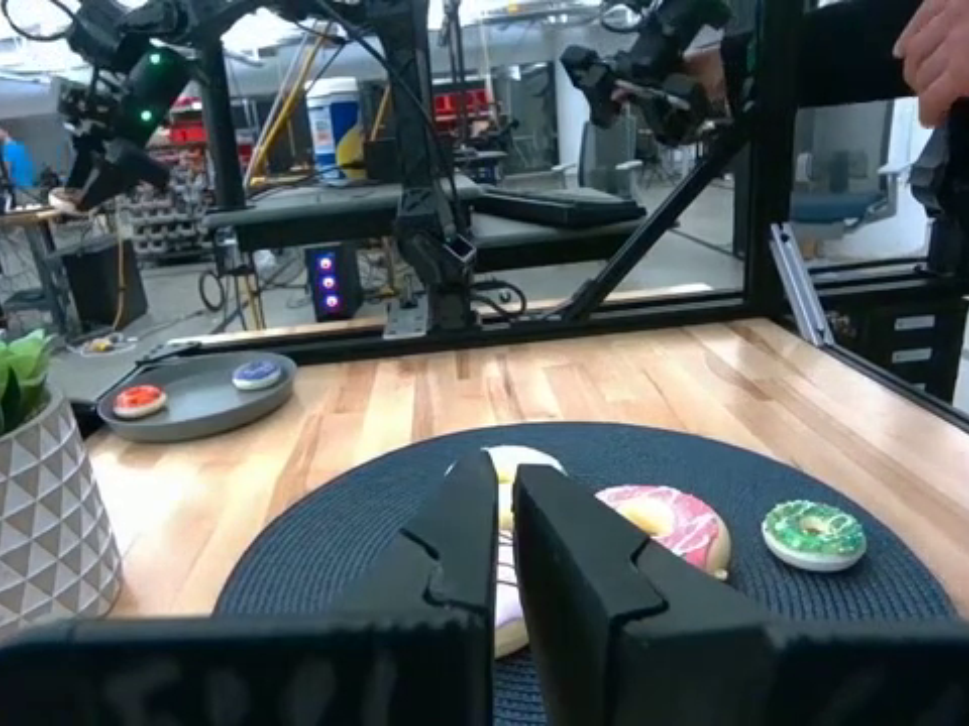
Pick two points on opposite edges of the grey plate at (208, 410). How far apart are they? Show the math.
Real size ≈ 18.5 cm
Opposite edges: (102, 415), (294, 378)
Size in pixels = √((294 − 102)² + (415 − 378)²) = 196 px
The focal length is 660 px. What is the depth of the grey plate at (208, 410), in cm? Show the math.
Depth = focal length × real size / size in pixels = 660 × 18.5 / 196 = 62.3 cm
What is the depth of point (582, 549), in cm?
7.2
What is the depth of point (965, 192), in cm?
71.4
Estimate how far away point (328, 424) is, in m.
0.61
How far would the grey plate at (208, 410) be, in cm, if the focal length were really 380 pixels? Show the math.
Depth = focal length × real size / size in pixels = 380 × 18.5 / 196 = 35.9 cm
